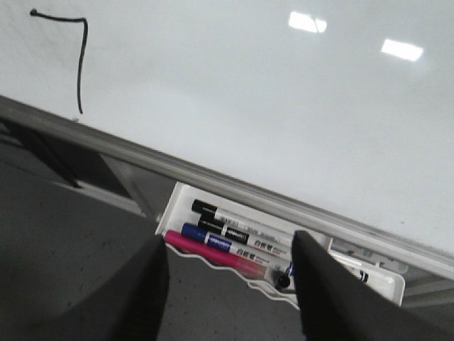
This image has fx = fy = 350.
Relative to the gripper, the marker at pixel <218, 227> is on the left.
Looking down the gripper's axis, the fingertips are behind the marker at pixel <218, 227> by 27.1 centimeters.
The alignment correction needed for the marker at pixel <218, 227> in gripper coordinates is 1.1 centimeters left and 15.2 centimeters down.
